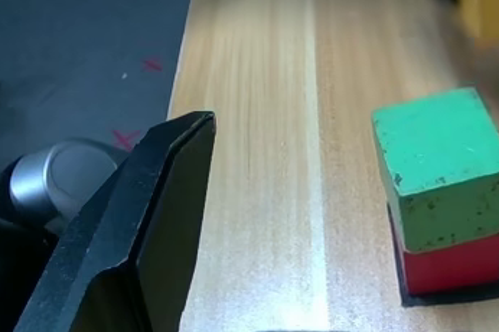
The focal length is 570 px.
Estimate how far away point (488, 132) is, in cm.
19.9
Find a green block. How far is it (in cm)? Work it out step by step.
Pixel: (443, 156)
Edges: (428, 96), (465, 242)
Span in the image = sqrt((465 - 428)**2 + (242 - 96)**2) = 151 px
Actual span ~ 5.6 cm
Depth = focal length * actual span / span in the image = 570 * 5.6 / 151 = 21.1 cm
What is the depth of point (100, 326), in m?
0.08
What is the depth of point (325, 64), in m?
0.36
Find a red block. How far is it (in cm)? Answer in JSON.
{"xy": [459, 266], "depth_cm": 22.7}
